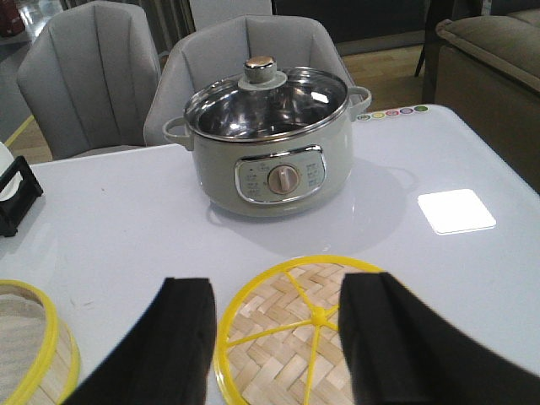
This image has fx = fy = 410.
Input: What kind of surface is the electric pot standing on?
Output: A white tabletop
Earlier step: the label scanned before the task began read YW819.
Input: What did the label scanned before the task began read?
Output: The label read YW819.
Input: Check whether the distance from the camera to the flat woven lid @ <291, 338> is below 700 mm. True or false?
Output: true
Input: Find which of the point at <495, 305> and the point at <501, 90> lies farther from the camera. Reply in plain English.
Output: Looking at the point at <495, 305> and the point at <501, 90>, the one further back is the point at <501, 90>.
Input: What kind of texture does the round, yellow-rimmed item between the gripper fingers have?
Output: A woven, basket-like texture
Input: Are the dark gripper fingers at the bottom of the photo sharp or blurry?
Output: Blurry
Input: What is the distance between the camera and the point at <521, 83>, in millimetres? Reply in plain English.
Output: Measured from the camera, the point at <521, 83> is 1172 mm away.
